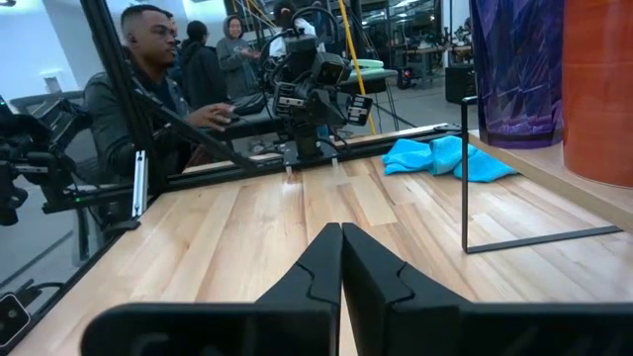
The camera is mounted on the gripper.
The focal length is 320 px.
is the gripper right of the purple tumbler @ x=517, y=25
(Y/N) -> N
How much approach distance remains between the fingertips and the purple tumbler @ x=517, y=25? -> roughly 6.1 inches
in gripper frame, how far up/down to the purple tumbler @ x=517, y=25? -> up: 3.1 inches
